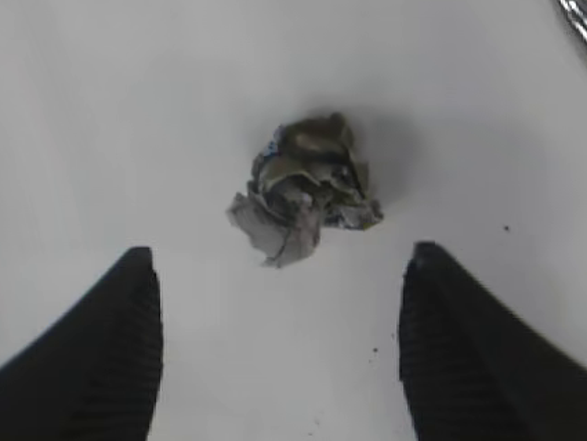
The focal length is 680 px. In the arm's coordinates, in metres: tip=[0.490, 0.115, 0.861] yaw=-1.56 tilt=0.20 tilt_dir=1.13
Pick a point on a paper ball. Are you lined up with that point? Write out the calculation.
Paper ball: pixel (307, 190)
Going straight down, the gripper lands at: (306, 166)
Error right in the picture ≈ 0.000 m
Error up in the picture ≈ -0.005 m
Picture right, in the arm's axes = (cos(yaw), sin(yaw)) = (cos(-1.56), sin(-1.56)) = (0.011, -1.000)
Picture up, in the arm's axes = (-sin(yaw), cos(yaw)) = (1.000, 0.011)
Move = error right × picture right + error up × picture up = 0.000 × (0.011, -1.000) + (-0.005) × (1.000, 0.011) = (-0.005, 0.000) m
Target = tip + move = (0.490, 0.115) + (-0.005, 0.000) = (0.485, 0.115) m
Length of the move = √((-0.005)² + 0.000²) = 0.005 m
Lined up (within 0.02 m)? 0.005 < 0.02, so yes
